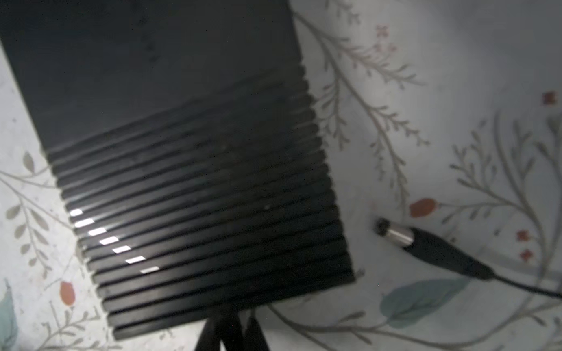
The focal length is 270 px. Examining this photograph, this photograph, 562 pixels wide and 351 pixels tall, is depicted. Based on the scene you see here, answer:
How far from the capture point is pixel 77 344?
95 mm

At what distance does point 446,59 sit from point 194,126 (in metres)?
0.076

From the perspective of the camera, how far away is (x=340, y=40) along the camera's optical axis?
0.281 ft

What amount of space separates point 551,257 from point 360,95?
0.263 ft

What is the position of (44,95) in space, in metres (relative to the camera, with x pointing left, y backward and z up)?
(0.058, -0.058, 0.018)

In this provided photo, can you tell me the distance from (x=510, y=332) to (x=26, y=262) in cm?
17.5

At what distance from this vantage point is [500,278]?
9.8 centimetres

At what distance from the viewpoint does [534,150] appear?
9.8cm

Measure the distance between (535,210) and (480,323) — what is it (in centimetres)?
4.0

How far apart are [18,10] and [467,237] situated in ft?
0.457

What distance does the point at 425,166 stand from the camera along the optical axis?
96 millimetres

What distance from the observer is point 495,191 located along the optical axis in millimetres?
100

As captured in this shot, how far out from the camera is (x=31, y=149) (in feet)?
0.263

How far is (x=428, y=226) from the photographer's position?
10.0cm

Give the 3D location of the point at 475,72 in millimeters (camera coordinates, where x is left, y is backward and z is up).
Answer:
(-55, -92, 28)

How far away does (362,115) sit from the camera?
0.091 meters

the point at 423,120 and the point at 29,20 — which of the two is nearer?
the point at 29,20

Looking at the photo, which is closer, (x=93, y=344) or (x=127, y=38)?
(x=127, y=38)

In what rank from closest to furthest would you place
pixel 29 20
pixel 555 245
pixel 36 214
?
pixel 29 20
pixel 36 214
pixel 555 245

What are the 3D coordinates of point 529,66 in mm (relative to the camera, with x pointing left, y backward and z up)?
(-70, -93, 29)

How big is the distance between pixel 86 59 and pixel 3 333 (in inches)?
4.41

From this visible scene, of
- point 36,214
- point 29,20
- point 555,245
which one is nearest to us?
point 29,20
